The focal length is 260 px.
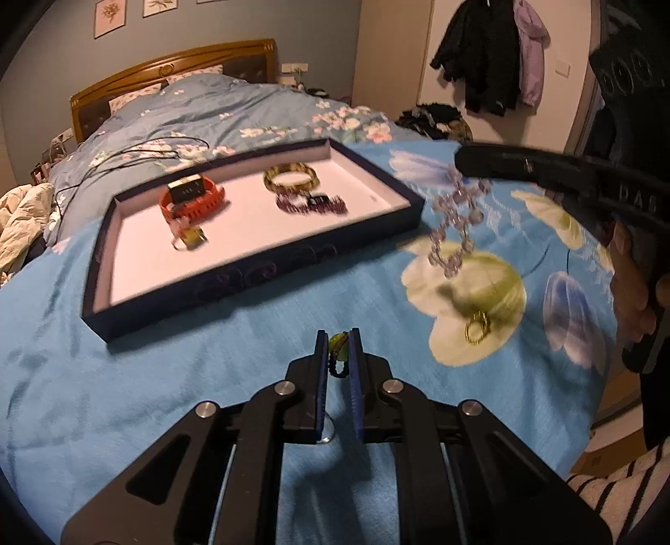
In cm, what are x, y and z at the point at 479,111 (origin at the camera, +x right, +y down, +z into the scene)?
(93.2, -103.8, 124.7)

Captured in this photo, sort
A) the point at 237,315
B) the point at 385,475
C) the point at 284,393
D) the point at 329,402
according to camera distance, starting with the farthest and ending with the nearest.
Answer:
the point at 237,315 > the point at 329,402 > the point at 385,475 > the point at 284,393

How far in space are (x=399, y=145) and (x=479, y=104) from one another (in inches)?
53.86

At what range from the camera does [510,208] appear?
0.984 ft

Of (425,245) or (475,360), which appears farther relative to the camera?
(425,245)

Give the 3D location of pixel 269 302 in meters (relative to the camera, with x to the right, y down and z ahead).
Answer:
(-0.046, 0.021, 0.172)

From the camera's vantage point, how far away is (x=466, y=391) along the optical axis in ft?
0.441

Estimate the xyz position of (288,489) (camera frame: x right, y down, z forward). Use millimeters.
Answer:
(-24, 108, 92)

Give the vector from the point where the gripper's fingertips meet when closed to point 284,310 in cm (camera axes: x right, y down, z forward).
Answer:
(-3.5, -0.8, 3.8)

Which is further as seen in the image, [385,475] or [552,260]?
[552,260]

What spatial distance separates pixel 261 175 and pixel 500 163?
0.269 metres

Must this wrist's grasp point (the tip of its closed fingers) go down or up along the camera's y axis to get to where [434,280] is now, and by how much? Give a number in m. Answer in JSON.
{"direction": "up", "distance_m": 0.027}

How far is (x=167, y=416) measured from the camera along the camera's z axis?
10.7cm

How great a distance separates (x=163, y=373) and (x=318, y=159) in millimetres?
312

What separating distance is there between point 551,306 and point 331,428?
0.738 ft

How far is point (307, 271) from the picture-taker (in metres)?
0.194

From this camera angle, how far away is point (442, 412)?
2.76 inches

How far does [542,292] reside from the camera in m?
0.194

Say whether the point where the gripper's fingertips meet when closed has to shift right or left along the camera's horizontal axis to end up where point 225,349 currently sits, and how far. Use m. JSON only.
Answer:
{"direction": "left", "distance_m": 0.069}

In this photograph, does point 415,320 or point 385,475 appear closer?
point 385,475

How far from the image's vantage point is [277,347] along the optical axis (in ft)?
0.492

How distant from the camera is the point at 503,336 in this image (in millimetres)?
162

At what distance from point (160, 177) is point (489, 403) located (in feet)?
1.247

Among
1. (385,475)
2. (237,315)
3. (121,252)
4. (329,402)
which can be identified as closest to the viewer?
(385,475)

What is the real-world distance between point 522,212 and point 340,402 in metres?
0.354

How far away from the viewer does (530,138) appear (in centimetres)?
102.8

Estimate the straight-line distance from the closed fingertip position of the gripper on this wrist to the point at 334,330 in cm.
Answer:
3.2
